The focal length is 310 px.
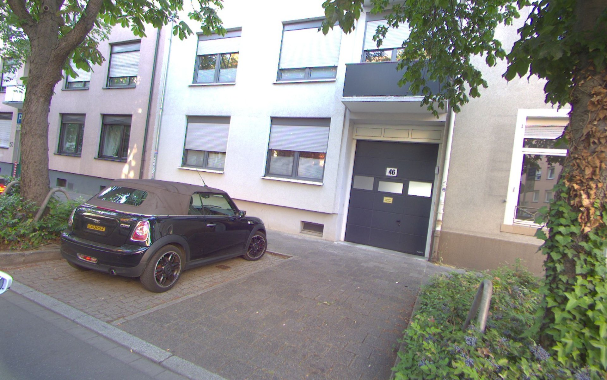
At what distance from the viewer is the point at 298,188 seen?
9.57 m

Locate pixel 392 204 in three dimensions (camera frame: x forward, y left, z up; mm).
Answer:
(9061, -2534, -159)

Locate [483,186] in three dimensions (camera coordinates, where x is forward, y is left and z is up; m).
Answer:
(7.58, -4.34, 0.29)

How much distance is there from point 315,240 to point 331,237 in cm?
49

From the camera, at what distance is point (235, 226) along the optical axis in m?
5.59

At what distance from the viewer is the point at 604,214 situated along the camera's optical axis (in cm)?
214

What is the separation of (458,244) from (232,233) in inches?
216

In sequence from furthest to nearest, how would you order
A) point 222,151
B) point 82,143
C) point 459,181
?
point 82,143, point 222,151, point 459,181

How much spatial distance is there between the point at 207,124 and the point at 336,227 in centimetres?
603

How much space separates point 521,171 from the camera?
738 cm

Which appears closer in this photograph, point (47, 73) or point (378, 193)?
point (47, 73)

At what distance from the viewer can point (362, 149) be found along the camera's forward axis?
9.53 metres

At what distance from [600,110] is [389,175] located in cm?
701

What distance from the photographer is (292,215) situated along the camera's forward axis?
979 cm

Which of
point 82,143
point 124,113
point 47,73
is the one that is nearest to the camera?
point 47,73

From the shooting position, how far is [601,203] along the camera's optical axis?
2.14 m

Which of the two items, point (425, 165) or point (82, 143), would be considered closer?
point (425, 165)

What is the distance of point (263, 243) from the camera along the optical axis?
6.55 m

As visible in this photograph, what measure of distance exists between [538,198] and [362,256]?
4291 mm

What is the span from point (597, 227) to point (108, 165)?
15446 mm

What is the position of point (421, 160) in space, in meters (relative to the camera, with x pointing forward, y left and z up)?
(8.78, -3.27, 1.02)

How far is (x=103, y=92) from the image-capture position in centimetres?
1374

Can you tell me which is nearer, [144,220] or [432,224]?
[144,220]
